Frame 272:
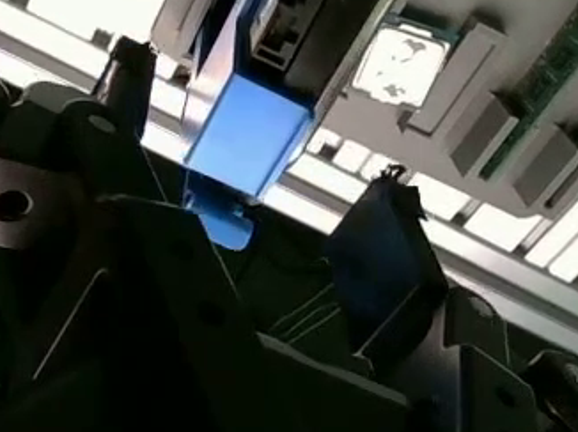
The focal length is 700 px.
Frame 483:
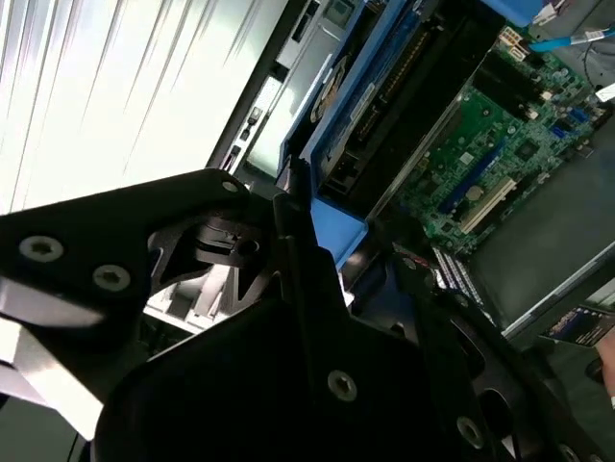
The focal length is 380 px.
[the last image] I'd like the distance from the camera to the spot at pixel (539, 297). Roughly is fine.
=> 367mm.
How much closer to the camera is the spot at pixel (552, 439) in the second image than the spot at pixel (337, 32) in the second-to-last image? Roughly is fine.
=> 71mm.
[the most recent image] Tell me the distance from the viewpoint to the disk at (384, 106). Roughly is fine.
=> 132mm.
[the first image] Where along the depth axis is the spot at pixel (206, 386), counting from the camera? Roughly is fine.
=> 70mm.
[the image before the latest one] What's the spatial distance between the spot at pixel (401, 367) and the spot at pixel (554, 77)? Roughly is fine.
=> 221mm.
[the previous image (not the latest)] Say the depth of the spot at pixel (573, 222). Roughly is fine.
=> 372mm.
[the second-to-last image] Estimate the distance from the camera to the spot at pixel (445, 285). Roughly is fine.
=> 127mm.
